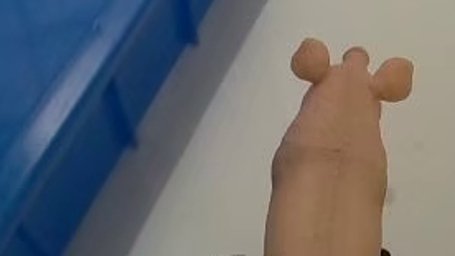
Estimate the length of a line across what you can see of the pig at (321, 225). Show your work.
Actual size: about 2.7 cm
Edge pixels: (268, 217), (382, 234)
Size in the image = sqrt((382 - 268)^2 + (234 - 217)^2) = 115 px
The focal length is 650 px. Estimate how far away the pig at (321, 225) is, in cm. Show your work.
Depth = focal length * actual size / size in the image = 650 * 2.7 / 115 = 15.3 cm
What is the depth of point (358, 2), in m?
0.269
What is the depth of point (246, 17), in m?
0.260
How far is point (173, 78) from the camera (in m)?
0.243
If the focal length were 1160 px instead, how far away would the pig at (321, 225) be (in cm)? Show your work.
Depth = focal length * actual size / size in the image = 1160 * 2.7 / 115 = 27.2 cm
